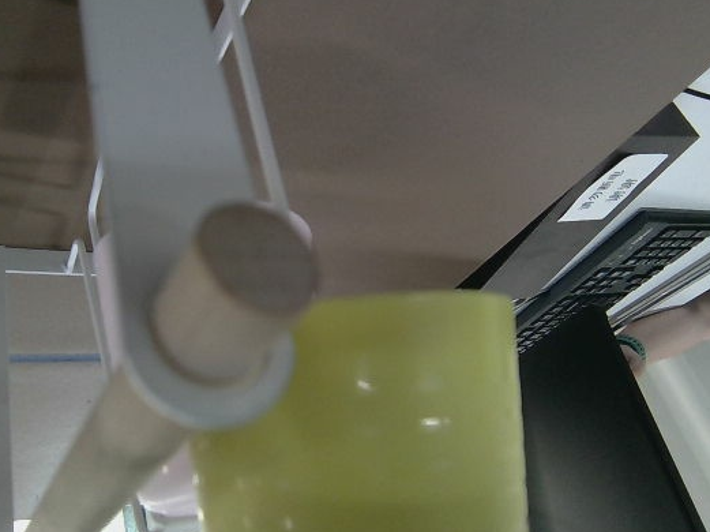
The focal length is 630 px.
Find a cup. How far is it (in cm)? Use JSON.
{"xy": [379, 483], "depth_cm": 10.1}
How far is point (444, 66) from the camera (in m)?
0.285
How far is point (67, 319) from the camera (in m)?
0.381
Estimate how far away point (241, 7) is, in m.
0.219
